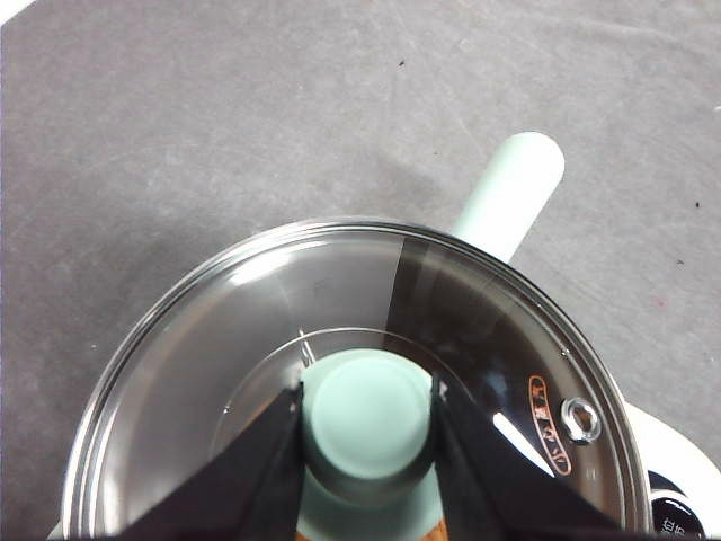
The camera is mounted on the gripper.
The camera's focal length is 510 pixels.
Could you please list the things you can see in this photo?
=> There is a pan with a lid and a pale green handle, a pale green knob, dark gripper fingers, and part of a white object with a black label, all on a grey surface.
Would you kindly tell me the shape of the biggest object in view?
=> Round, like a disc
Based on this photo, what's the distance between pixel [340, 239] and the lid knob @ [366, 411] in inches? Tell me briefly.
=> Approximately 3.3 inches.
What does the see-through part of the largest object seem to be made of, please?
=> Tinted glass
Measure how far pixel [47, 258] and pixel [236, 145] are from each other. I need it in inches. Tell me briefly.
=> It's about 5.6 inches.
